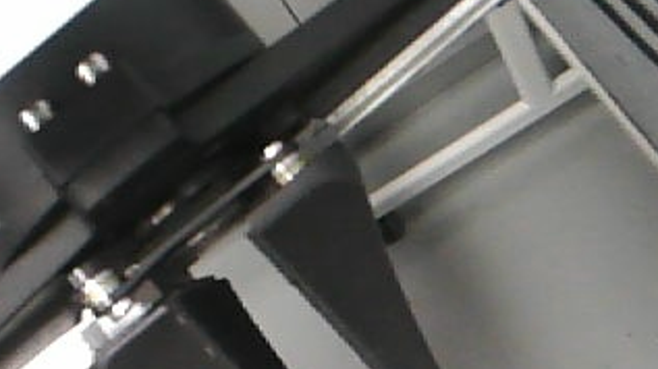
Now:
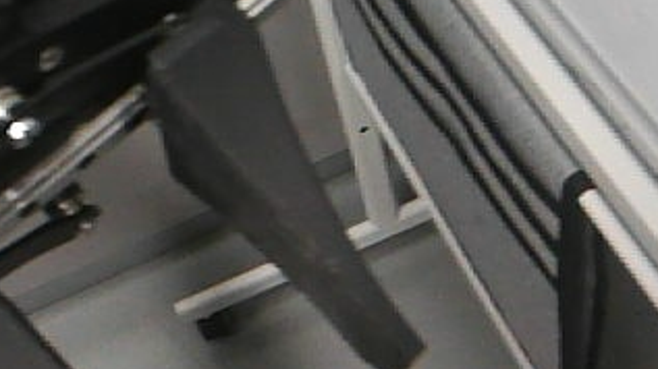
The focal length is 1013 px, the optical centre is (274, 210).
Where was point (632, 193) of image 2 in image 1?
out of view
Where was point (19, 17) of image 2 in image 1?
moved
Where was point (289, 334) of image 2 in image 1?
[455, 227]
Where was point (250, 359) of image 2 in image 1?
[419, 257]
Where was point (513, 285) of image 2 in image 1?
out of view
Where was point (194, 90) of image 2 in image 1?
moved
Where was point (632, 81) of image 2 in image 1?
out of view
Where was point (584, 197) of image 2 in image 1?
out of view
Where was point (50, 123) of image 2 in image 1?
moved
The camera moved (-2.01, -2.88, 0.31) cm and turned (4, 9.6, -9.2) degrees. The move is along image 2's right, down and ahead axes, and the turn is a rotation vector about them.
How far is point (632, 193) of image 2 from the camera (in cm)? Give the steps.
In image 1: out of view, so can't triangulate
Depth ≈ 42.1 cm
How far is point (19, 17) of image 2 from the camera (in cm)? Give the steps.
In image 1: it moved, so can't triangulate
Depth ≈ 17.0 cm
